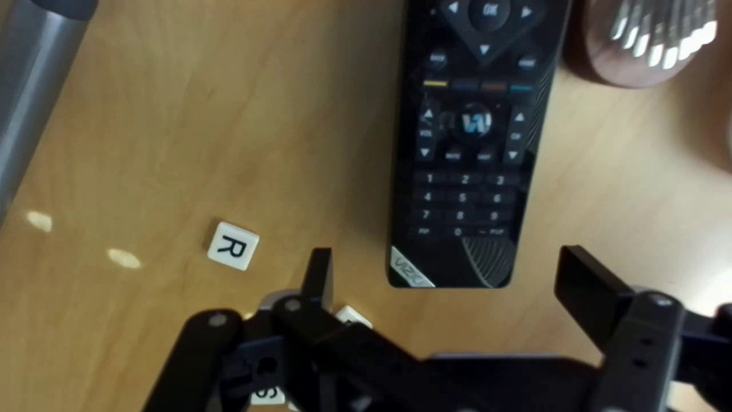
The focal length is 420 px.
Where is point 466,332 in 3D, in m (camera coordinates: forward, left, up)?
(0.226, -0.053, -0.067)

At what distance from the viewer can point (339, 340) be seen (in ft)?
0.301

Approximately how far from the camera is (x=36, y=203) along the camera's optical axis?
0.180 meters

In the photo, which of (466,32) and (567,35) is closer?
(466,32)

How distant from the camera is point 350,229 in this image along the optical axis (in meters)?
0.195

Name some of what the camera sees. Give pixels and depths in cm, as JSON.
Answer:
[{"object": "grained wooden desk", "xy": [154, 171], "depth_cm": 17.8}]

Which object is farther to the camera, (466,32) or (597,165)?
(597,165)

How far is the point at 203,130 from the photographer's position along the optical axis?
0.564ft

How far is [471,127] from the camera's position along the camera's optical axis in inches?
5.76

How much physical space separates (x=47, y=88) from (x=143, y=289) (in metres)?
0.097

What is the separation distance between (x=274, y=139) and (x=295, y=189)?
2.4cm

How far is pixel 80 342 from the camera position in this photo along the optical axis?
0.693 ft

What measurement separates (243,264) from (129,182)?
0.059 meters

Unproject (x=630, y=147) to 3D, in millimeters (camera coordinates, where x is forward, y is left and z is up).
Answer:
(189, -118, 27)

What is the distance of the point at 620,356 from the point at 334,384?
6.1 centimetres

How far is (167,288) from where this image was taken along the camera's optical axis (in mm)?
201

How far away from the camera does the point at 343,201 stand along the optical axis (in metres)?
0.189

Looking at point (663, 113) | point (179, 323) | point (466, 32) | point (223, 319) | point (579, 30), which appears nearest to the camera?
point (223, 319)
